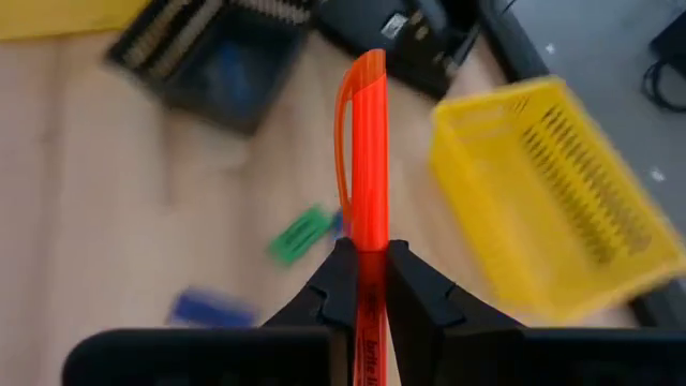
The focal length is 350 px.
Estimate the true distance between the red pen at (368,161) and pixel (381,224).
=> Around 0.8 inches, point to point.
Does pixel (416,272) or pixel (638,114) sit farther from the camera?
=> The farther one is pixel (638,114).
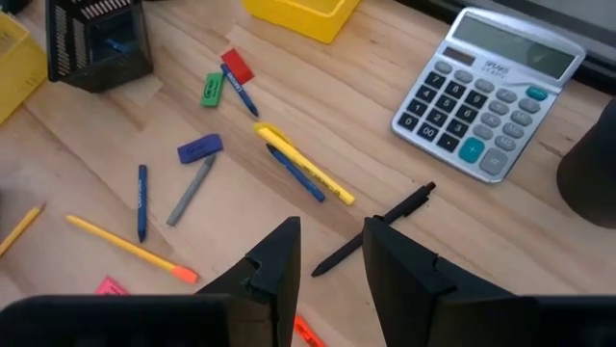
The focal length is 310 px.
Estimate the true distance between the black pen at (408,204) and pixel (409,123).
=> Around 3.2 inches, point to point.
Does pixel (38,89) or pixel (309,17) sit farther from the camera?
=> The farther one is pixel (38,89).
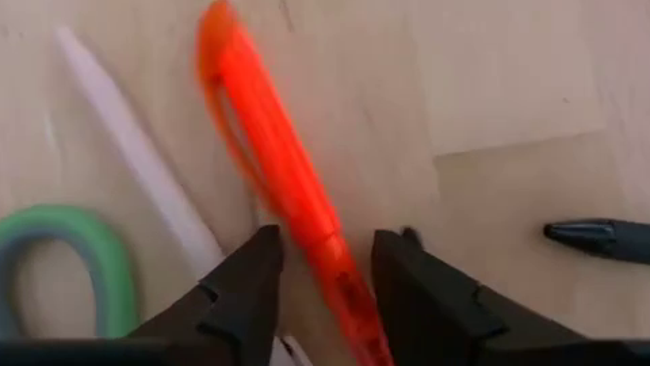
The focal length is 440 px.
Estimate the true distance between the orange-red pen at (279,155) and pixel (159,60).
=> Around 1.6 inches, point to point.
